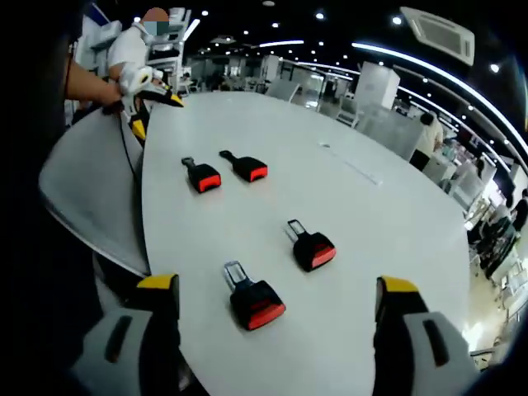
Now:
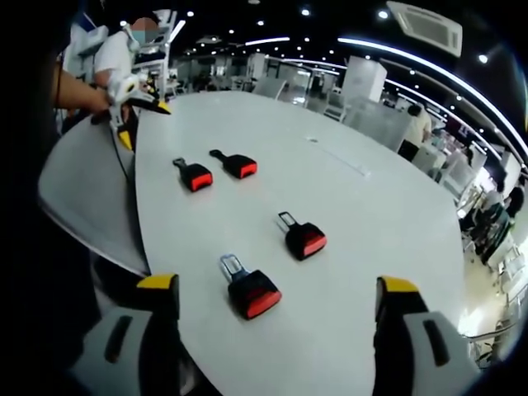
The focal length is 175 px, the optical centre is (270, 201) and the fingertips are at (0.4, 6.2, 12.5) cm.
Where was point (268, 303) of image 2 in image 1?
[271, 315]
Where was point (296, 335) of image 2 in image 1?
[298, 348]
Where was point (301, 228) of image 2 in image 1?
[310, 237]
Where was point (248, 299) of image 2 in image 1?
[251, 310]
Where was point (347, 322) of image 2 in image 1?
[351, 337]
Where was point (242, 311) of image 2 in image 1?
[244, 322]
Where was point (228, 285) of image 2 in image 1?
[231, 294]
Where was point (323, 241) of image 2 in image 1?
[333, 253]
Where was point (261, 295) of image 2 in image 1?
[264, 307]
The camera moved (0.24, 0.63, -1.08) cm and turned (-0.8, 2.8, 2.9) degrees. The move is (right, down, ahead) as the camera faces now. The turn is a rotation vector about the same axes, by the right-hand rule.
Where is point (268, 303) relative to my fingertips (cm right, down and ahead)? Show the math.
Same point in image 1: (271, 315)
Lens distortion: too large to triangulate
Estimated depth ~ 16.9 cm
Right of the camera ~ -0.2 cm
Down from the camera ~ 11.2 cm
From the fingertips = (right, down, depth) - fingertips = (-0.2, 11.2, 16.9) - (0.4, 6.2, 12.5) = (-0.6, 5.0, 4.4) cm
Would the fingertips close on that exact spot? no
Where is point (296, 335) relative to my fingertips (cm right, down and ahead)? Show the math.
Same point in image 1: (298, 348)
Lens distortion: too large to triangulate
Estimated depth ~ 15.6 cm
Right of the camera ~ 3.0 cm
Down from the camera ~ 15.4 cm
From the fingertips = (right, down, depth) - fingertips = (3.0, 15.4, 15.6) - (0.4, 6.2, 12.5) = (2.6, 9.2, 3.1) cm
Would the fingertips close on that exact spot? no
